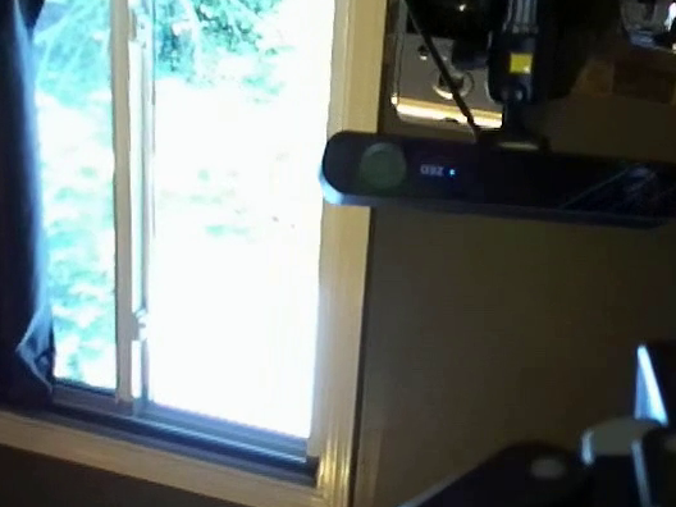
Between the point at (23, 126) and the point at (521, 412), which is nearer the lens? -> point at (521, 412)
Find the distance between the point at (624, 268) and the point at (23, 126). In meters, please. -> 1.13
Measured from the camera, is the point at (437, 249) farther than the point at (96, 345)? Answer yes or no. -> No
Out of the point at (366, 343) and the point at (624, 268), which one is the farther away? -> point at (366, 343)
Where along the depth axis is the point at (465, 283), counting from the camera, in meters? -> 1.58
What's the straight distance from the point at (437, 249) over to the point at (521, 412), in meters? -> 0.32
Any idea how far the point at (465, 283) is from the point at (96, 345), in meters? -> 0.85
